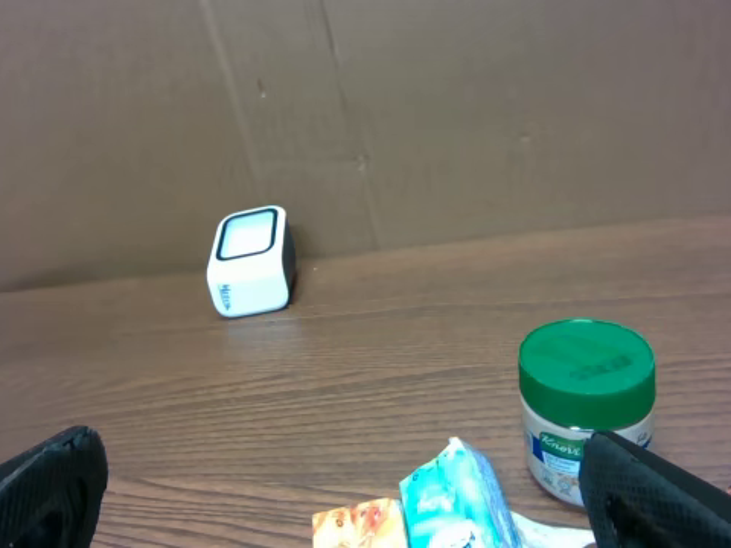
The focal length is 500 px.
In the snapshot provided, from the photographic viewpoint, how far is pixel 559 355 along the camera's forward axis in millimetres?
260

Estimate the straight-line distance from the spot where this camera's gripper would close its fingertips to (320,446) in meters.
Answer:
0.27

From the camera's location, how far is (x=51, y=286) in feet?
2.75

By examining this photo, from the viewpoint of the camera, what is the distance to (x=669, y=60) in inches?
18.97

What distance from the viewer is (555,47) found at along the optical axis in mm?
498

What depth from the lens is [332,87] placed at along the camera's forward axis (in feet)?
1.86

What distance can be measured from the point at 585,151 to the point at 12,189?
825mm

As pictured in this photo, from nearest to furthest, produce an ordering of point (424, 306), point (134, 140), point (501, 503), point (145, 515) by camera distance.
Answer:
1. point (501, 503)
2. point (145, 515)
3. point (424, 306)
4. point (134, 140)

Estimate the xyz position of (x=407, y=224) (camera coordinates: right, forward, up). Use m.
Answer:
(0.052, 0.623, 0.062)

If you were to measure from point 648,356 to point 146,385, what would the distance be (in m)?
0.42

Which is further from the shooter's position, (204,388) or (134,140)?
(134,140)

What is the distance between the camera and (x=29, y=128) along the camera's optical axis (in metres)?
0.69

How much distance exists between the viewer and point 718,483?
0.874 feet

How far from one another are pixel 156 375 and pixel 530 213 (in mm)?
446

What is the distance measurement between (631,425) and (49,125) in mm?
783

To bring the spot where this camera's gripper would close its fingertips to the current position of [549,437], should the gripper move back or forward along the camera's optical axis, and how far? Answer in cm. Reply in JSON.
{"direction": "forward", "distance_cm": 16.1}

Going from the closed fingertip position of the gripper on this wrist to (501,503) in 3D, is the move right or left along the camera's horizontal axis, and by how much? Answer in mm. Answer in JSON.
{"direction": "right", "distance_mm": 70}

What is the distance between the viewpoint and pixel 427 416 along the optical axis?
35.7cm

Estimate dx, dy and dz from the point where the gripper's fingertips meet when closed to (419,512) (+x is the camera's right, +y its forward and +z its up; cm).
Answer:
(3.1, 15.5, -8.6)

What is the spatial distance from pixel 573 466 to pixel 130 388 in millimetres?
401

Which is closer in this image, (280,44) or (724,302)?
(724,302)

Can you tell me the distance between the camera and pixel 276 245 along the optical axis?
1.804 ft

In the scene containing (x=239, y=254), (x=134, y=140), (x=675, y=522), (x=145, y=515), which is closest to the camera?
(x=675, y=522)

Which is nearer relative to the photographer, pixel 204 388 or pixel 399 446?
pixel 399 446

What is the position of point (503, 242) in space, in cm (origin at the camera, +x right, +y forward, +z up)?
(15.9, 58.1, 3.6)

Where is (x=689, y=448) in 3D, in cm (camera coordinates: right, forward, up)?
(18.5, 28.9, -10.0)

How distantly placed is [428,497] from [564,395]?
0.282ft
